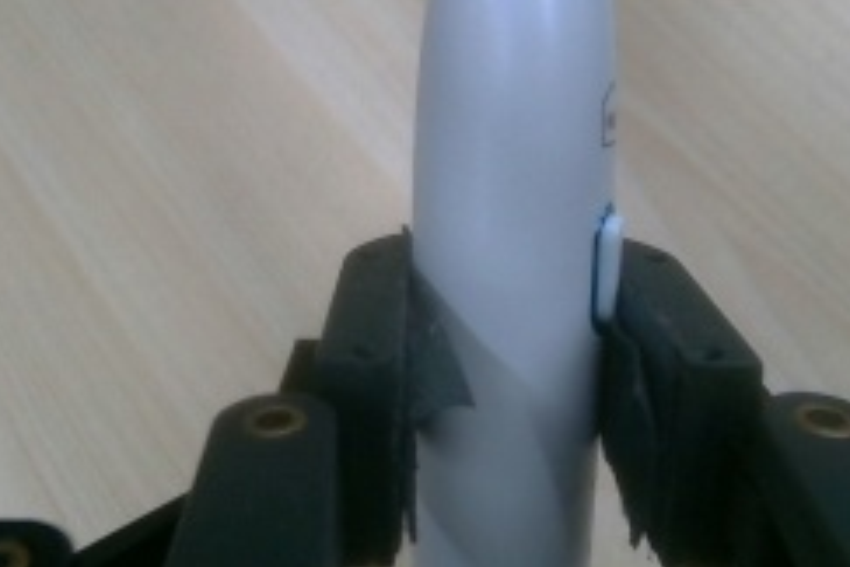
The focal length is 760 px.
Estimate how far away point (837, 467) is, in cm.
6.0
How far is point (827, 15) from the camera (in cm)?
24.0
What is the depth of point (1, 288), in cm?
20.7
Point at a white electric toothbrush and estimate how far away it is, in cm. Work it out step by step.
Position in the image: (512, 141)
Endpoints: (414, 245), (617, 245)
Span in pixels = 617 - 414 = 203 px
Physical span ~ 2.3 cm
Depth = focal length * physical span / span in pixels = 760 * 2.3 / 203 = 8.6 cm
